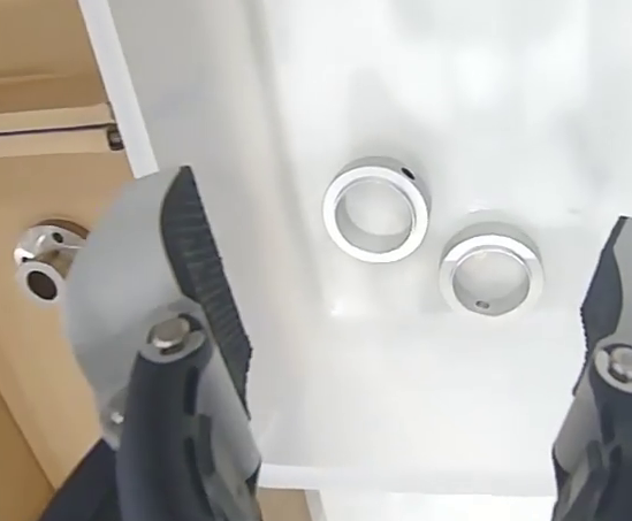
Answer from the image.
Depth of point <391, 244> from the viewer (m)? 0.261 m.
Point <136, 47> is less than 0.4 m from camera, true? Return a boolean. True
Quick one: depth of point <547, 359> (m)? 0.273 m.
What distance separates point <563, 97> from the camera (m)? 0.214 m.
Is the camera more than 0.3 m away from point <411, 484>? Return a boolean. False
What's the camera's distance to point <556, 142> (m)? 0.223 m.
